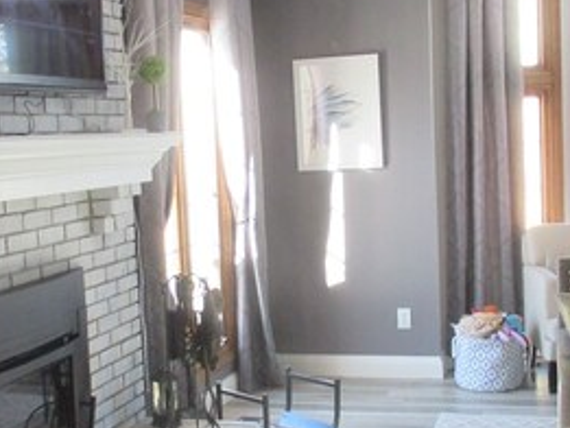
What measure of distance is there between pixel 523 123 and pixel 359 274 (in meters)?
1.26

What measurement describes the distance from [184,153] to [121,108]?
3.00 feet

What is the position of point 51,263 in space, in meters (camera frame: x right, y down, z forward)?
(-0.78, 0.17, 3.45)

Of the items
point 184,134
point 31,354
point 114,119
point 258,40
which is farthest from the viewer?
point 258,40

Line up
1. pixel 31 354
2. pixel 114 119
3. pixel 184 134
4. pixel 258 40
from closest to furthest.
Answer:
pixel 31 354 < pixel 114 119 < pixel 184 134 < pixel 258 40

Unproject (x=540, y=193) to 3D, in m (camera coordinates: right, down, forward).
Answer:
(1.48, -0.12, 6.07)

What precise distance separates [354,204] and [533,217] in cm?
112

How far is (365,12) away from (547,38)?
1.13 metres

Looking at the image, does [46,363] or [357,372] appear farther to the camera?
[357,372]

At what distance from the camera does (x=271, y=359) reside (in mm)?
5507

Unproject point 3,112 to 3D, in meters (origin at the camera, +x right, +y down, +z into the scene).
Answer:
(-0.87, -0.31, 3.20)

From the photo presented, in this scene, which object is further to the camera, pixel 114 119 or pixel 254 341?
pixel 254 341

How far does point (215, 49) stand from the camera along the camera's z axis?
16.9ft

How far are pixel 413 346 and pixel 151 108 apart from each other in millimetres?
2331

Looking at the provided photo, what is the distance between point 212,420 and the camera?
3.93 m

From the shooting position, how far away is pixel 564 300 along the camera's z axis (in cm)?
393

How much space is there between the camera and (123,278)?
399cm

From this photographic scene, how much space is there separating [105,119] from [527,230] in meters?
2.71

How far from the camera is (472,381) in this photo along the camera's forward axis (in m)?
5.41

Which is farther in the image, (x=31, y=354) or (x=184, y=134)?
(x=184, y=134)

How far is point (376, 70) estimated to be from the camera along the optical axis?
221 inches

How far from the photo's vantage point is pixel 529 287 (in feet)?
18.1

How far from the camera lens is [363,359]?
5812 millimetres
